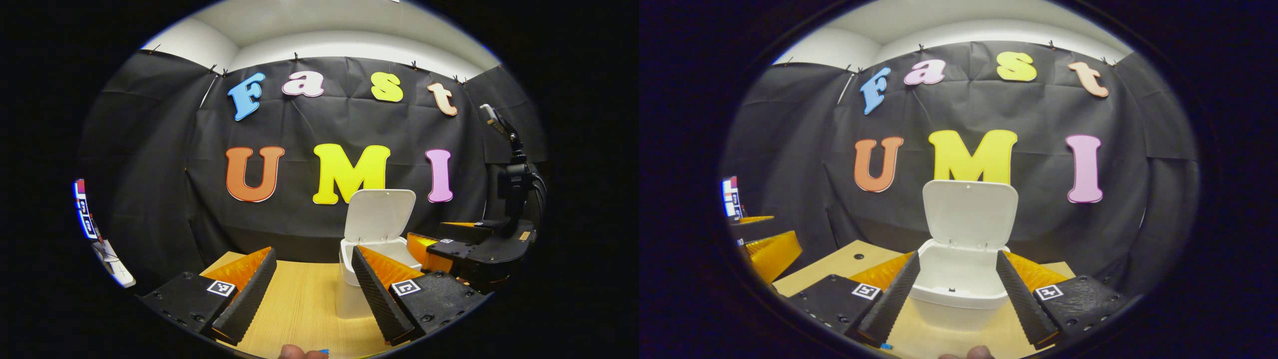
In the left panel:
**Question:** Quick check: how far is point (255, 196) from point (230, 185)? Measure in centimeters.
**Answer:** 15.5 centimeters

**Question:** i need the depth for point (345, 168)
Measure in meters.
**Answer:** 0.674 meters

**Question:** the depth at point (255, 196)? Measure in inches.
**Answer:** 27.2 inches

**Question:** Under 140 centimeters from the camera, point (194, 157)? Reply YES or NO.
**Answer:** YES

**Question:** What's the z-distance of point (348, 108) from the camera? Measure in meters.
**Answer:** 0.692 meters

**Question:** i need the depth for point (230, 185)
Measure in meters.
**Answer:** 0.701 meters

